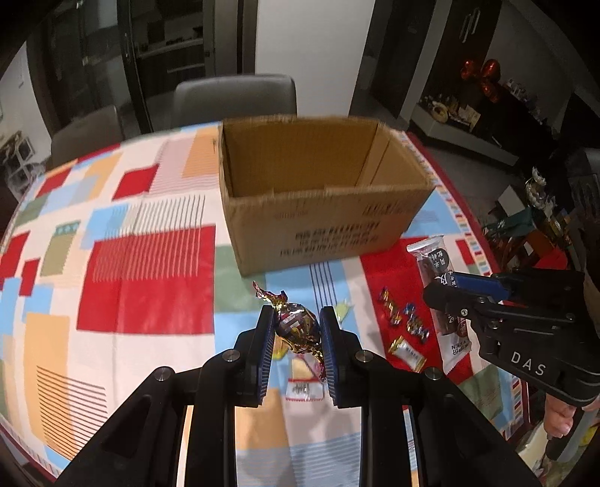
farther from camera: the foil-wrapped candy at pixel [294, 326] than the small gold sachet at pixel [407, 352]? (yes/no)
No
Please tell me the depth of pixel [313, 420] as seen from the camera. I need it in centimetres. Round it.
22 centimetres
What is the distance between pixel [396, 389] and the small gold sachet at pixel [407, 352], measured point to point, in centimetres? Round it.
25 centimetres
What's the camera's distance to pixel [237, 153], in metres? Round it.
0.29 metres
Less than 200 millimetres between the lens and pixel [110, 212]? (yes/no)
No
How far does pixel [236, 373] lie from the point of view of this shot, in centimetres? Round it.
7 centimetres
